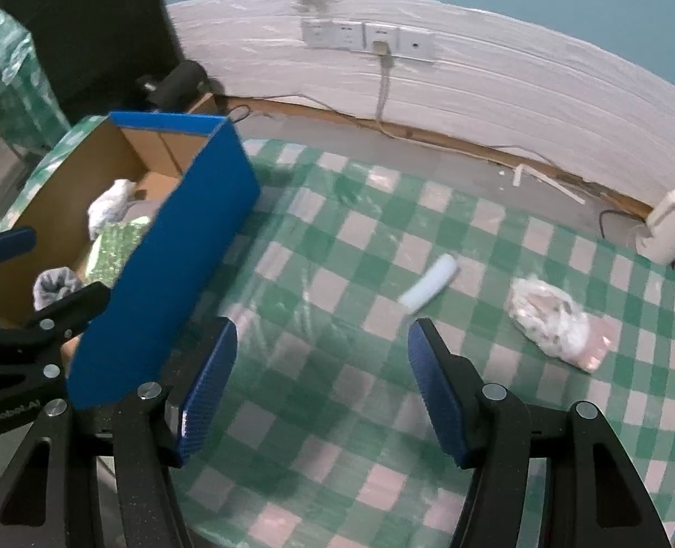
How far away does the grey sock located at [56, 285] sit from the point where this was shot? No need to be exact. Spell it out. twenty-six centimetres
Please tell me the depth of the pale blue roll located at [430, 291] as seen from the camera. No need to be exact. Spell it out. thirty centimetres
State how much farther from the camera the surface at [425, 147] is than the green-and-white checked cloth located at [392, 411]. No need to be exact. Spell it out. sixty-one centimetres
which one is more distant the surface at [603, 166] or the surface at [222, 421] the surface at [603, 166]
